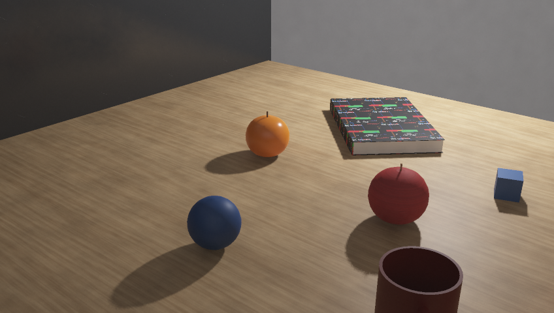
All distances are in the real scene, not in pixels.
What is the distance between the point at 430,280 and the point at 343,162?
40.9 centimetres

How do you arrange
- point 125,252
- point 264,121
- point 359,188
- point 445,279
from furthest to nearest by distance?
point 264,121 → point 359,188 → point 125,252 → point 445,279

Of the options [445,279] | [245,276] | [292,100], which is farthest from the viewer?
[292,100]

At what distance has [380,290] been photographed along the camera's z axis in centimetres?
51.3

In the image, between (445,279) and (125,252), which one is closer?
(445,279)

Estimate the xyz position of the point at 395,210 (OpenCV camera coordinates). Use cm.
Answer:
(15.2, 7.0, 72.4)

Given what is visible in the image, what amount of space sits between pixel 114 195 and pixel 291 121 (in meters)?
0.411

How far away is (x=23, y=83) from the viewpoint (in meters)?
1.028

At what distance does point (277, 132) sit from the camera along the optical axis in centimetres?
92.4

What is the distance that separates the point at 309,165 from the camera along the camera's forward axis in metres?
0.932

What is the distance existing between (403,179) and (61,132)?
0.661 metres

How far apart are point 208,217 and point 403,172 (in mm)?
261

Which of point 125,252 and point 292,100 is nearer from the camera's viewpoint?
point 125,252

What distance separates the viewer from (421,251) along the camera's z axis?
0.545 m

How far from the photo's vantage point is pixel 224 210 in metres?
0.674

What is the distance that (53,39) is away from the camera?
1051 mm

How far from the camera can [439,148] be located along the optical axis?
978mm

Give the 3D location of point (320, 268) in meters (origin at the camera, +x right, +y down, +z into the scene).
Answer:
(0.051, 0.132, 0.669)

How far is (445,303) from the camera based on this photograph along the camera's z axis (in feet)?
1.599

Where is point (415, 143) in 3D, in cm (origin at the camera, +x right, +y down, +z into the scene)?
(23.7, -2.3, 97.0)

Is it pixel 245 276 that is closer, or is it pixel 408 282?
pixel 408 282

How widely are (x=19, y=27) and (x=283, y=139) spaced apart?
1.671 feet

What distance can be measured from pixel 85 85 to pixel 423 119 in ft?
2.180
